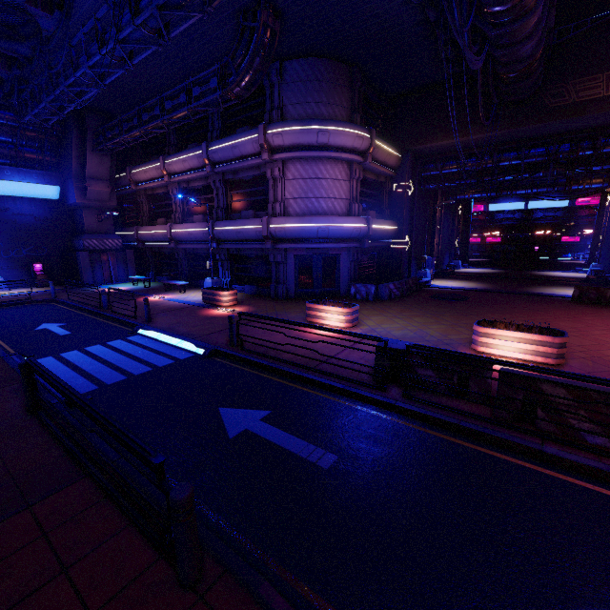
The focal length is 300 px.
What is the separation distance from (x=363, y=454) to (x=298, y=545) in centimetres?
193

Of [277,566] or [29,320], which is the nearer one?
[277,566]

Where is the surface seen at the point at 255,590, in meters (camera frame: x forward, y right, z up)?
(3.05, -0.49, -2.86)

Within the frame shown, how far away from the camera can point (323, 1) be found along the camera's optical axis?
12.1 metres

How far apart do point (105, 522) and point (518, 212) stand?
5861 cm

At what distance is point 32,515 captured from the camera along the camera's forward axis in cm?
393

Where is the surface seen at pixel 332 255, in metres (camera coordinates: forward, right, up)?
(18.22, 1.62, 2.93)

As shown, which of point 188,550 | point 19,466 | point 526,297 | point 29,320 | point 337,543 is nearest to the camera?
point 188,550

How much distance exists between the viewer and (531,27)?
10.9 m

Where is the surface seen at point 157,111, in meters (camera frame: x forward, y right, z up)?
(17.00, -8.21, 10.81)

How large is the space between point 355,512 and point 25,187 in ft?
101

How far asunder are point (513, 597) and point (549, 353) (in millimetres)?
6980

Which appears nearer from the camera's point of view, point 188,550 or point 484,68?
point 188,550

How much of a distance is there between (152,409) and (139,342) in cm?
533

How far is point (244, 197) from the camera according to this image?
1930 cm

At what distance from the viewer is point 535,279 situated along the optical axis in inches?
992

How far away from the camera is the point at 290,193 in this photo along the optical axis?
16922 mm

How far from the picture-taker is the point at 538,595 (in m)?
3.16

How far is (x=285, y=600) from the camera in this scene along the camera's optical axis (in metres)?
2.96

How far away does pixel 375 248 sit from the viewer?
2152cm

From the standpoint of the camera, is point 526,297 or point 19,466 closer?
point 19,466

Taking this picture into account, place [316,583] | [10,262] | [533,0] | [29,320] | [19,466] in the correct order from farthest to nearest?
[10,262] > [29,320] > [533,0] > [19,466] > [316,583]

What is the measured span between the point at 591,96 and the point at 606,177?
45.6ft
